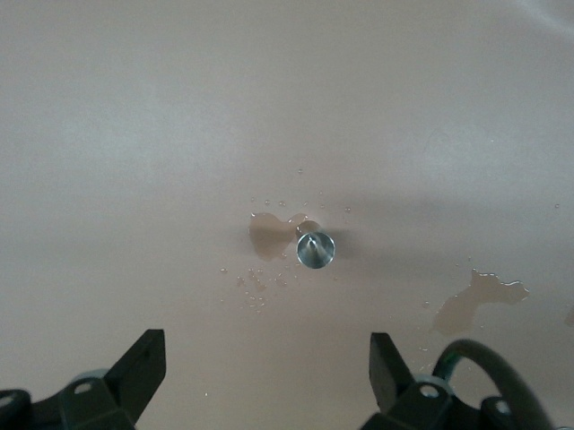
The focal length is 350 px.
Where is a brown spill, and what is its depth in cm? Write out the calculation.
Location: (272, 235)
Edge pixels: (249, 236), (295, 237)
Size in pixels = sqrt((295 - 249)^2 + (237 - 236)^2) = 46 px
Physical size: about 7.2 cm
Depth = focal length * physical size / size in pixels = 350 * 7.2 / 46 = 54.8 cm
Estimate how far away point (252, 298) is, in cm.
56.0
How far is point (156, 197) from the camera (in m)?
0.531
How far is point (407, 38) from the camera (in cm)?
51.3
